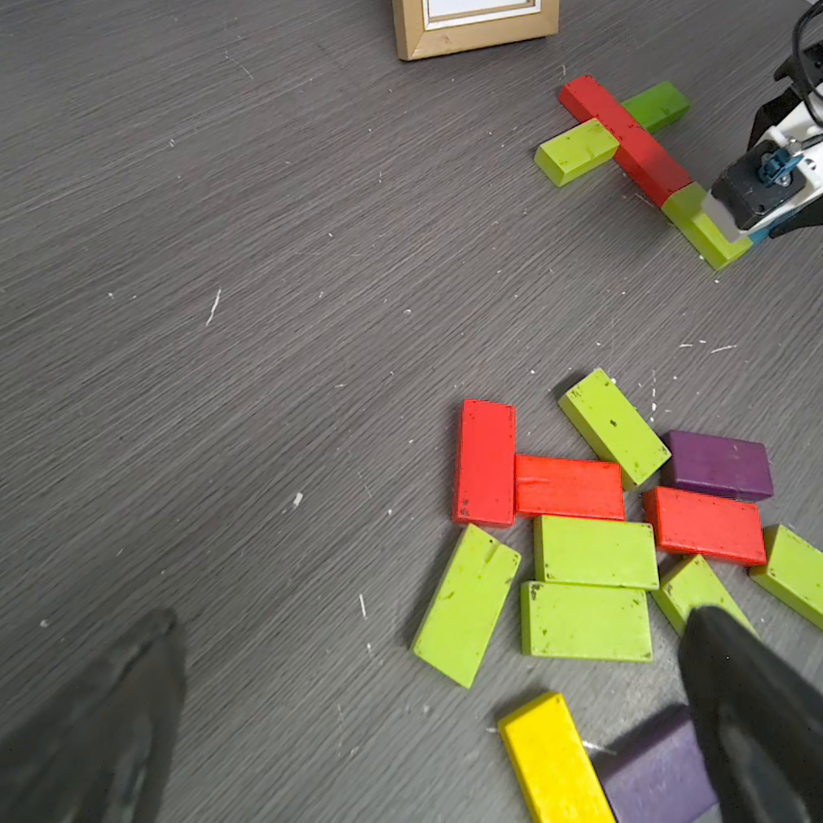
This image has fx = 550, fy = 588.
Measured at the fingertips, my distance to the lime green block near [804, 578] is 277 mm.
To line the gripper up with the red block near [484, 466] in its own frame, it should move 31 mm to the right and 96 mm down.
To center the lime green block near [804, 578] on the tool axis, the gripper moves 195 mm to the right and 144 mm down.
